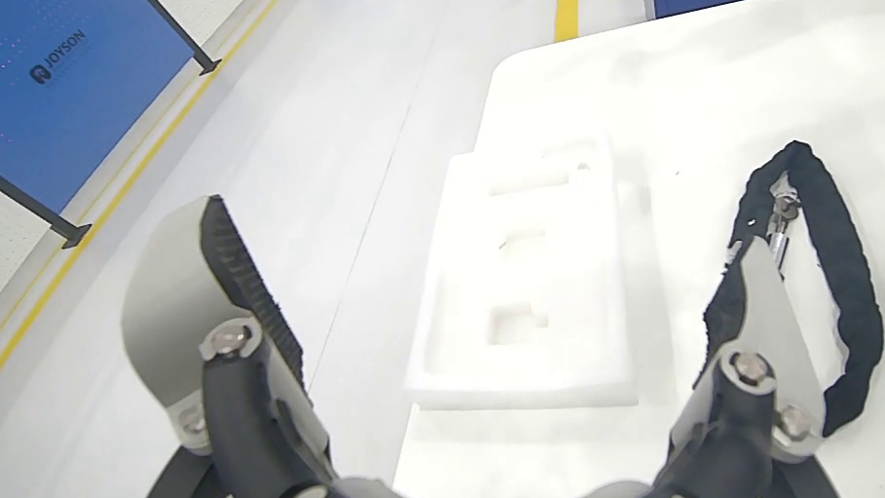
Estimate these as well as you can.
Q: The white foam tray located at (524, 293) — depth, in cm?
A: 44.3 cm
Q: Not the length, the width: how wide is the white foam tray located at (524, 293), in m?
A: 0.199 m
